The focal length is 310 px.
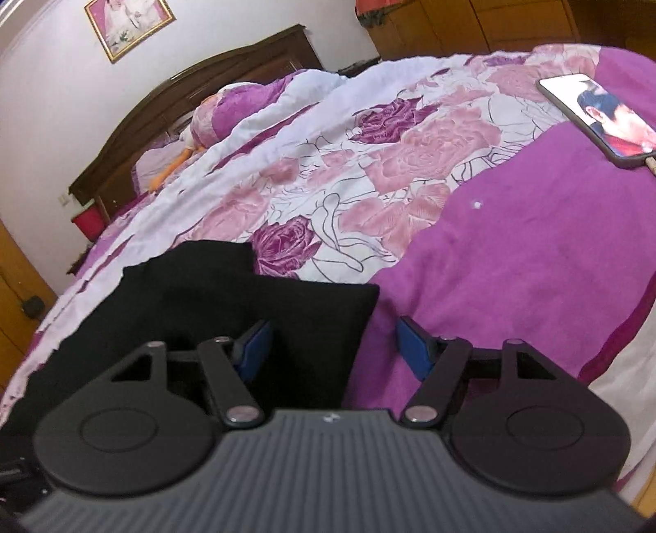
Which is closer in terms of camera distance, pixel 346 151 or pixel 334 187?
pixel 334 187

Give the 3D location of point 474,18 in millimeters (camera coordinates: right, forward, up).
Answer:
(679, 1016, 1131)

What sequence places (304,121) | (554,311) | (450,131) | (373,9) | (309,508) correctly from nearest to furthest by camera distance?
(309,508) → (554,311) → (450,131) → (304,121) → (373,9)

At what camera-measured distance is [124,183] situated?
1.754 meters

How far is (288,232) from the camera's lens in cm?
22.2

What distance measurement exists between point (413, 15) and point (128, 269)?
1.925 m

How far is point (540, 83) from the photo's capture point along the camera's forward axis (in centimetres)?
22.7

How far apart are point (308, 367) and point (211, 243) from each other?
177 mm

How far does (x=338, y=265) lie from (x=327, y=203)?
0.253 ft

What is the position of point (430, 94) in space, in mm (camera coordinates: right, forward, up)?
(128, 347, 209)

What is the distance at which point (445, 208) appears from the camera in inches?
6.81

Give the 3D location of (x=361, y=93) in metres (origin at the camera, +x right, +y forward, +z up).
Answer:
(0.048, 0.461, 0.269)

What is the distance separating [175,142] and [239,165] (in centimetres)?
164.4

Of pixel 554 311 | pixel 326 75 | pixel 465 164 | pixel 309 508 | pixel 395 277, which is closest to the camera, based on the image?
pixel 309 508

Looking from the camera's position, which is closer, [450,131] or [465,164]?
[465,164]

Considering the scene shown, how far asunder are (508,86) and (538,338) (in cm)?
27.6

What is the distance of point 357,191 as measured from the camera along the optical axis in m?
0.241

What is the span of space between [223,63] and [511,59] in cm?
203.7

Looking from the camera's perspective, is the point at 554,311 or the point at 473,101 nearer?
the point at 554,311

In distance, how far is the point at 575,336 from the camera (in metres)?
0.096

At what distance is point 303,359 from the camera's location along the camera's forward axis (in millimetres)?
124

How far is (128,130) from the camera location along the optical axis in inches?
66.79

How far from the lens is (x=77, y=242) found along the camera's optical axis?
1884 mm
